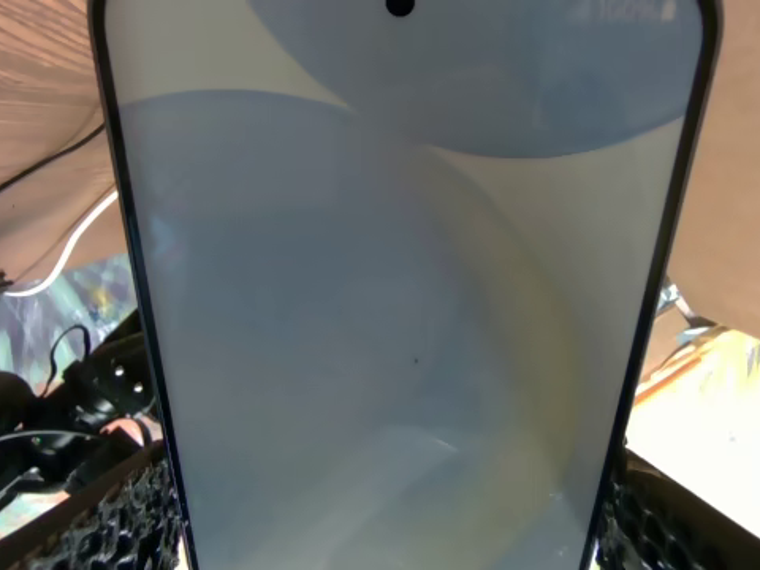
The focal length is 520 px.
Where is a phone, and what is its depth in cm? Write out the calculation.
Pixel: (398, 317)
Edges: (136, 285), (659, 285)
Size in the image = 659 − 136 = 523 px
Physical size ≈ 7.7 cm
Distance from the camera = focal length × physical size / size in the image = 520 × 7.7 / 523 = 7.7 cm
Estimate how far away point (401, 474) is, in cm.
8.9
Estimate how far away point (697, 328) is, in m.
1.06
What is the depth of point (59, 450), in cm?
49.3
